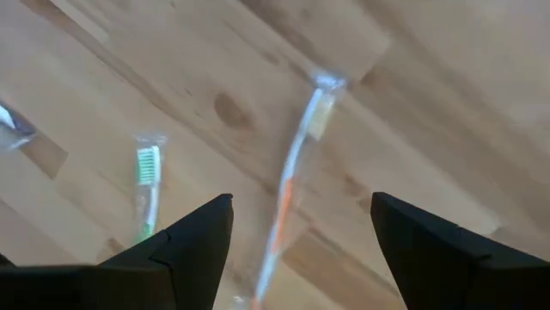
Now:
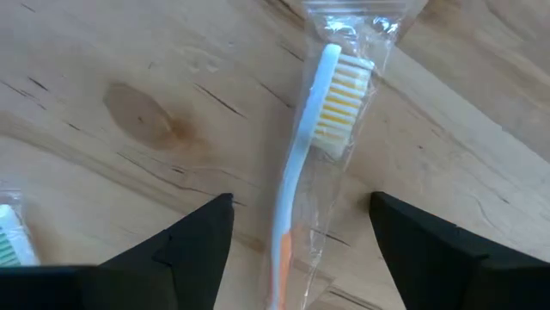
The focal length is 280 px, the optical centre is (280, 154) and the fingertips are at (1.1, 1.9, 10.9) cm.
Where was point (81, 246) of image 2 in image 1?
[182, 183]
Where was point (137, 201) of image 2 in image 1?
[219, 155]
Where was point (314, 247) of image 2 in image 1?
[301, 195]
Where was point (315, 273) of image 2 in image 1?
[299, 212]
